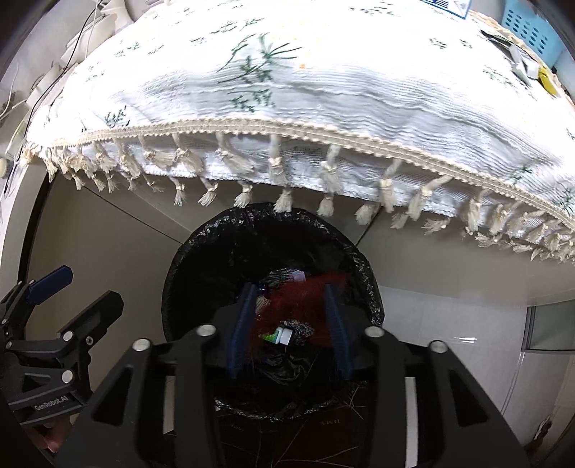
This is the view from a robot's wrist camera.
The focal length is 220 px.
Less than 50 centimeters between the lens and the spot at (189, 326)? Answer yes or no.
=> yes
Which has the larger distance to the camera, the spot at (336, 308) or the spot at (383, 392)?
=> the spot at (336, 308)
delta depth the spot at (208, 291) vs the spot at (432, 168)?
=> 24.8 centimeters
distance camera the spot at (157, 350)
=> 6.8 centimeters
